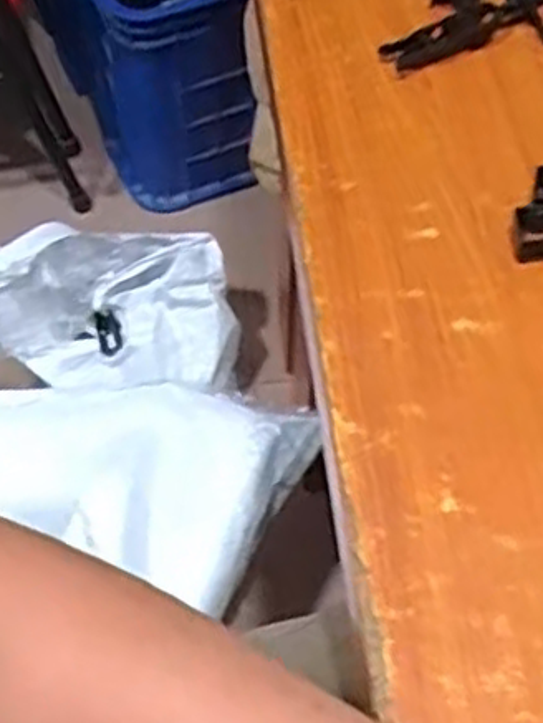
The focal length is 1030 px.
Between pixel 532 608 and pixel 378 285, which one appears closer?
pixel 532 608

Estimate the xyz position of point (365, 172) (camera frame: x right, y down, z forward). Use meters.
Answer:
(0.048, -0.098, 0.530)

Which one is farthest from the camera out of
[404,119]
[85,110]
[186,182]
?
[85,110]

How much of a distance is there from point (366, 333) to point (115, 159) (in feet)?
3.068

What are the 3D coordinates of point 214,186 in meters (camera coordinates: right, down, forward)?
(-0.074, -0.226, 1.312)

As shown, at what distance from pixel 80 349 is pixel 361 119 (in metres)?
0.613

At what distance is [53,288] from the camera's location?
1093 mm

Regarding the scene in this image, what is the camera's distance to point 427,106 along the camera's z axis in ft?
1.844

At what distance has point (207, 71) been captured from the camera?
1158 mm

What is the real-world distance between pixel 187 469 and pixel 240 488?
5.3 centimetres

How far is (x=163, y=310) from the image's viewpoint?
1.084m

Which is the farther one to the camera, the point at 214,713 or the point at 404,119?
the point at 404,119

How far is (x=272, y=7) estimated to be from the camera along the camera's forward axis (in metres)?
0.608

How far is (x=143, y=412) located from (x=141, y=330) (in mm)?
199

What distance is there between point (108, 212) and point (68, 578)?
3.470ft

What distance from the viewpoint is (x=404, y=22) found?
616 millimetres

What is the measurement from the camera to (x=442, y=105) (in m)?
0.562

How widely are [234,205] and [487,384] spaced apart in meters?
0.907

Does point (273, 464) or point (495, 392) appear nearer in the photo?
point (495, 392)

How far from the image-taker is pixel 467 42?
58.5 centimetres

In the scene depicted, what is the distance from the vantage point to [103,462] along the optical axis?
2.972 feet

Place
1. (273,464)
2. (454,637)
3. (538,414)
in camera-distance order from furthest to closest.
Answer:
(273,464)
(538,414)
(454,637)

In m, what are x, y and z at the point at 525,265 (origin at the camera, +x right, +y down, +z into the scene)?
(0.122, -0.047, 0.498)
